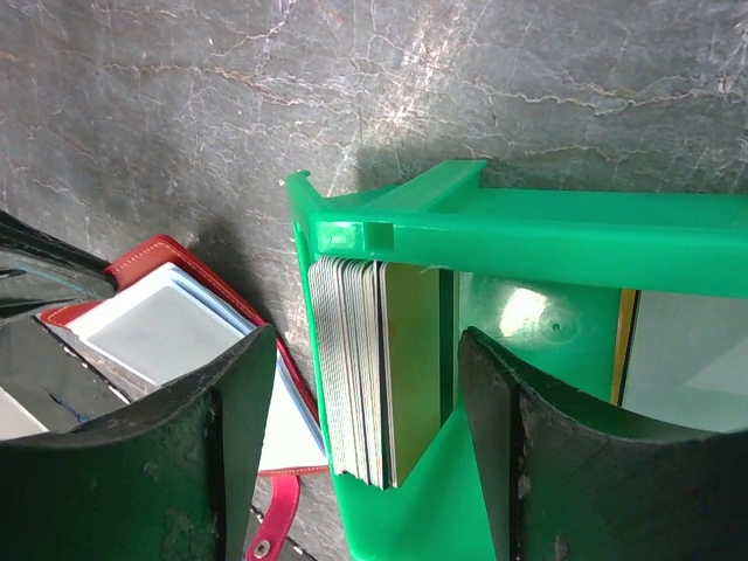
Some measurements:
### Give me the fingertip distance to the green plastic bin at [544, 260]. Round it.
Roughly 3 inches.

